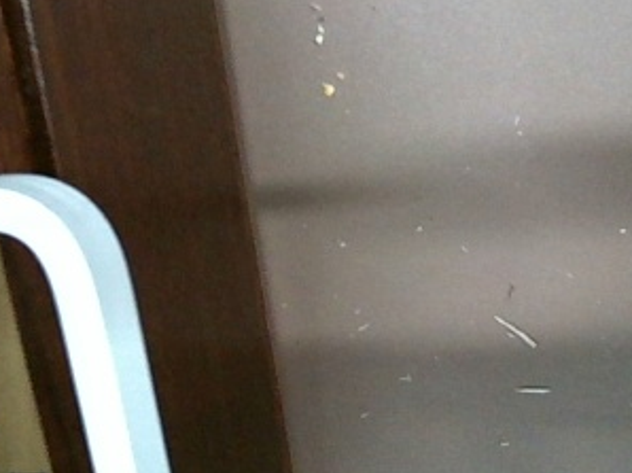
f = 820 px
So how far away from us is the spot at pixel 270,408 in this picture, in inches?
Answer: Estimated at 11.8 in.
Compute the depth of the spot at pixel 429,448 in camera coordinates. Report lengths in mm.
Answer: Roughly 302 mm.
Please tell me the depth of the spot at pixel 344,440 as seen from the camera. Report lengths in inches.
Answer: It's about 12.2 in away.
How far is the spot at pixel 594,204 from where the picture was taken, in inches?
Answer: 10.3 in, roughly.
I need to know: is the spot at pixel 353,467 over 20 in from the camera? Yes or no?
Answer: No
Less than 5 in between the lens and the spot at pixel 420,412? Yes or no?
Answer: No
